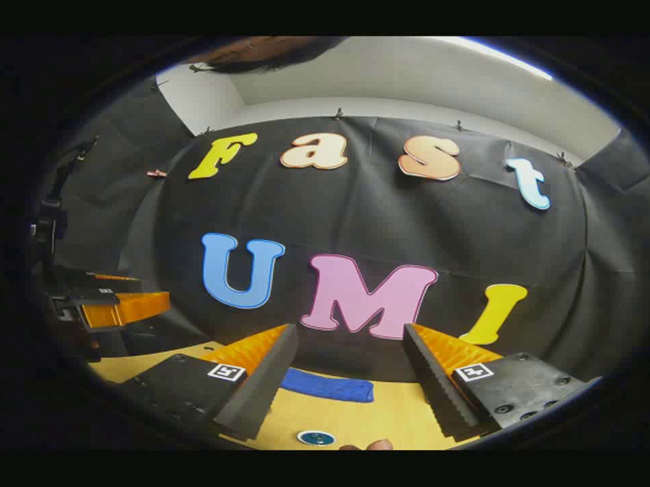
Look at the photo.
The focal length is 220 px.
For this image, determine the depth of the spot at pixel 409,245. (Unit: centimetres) About 67.0 cm
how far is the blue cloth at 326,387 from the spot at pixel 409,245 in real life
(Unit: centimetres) About 66.4 cm
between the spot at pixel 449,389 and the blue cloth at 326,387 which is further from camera The blue cloth at 326,387
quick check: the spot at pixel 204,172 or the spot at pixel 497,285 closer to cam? The spot at pixel 497,285
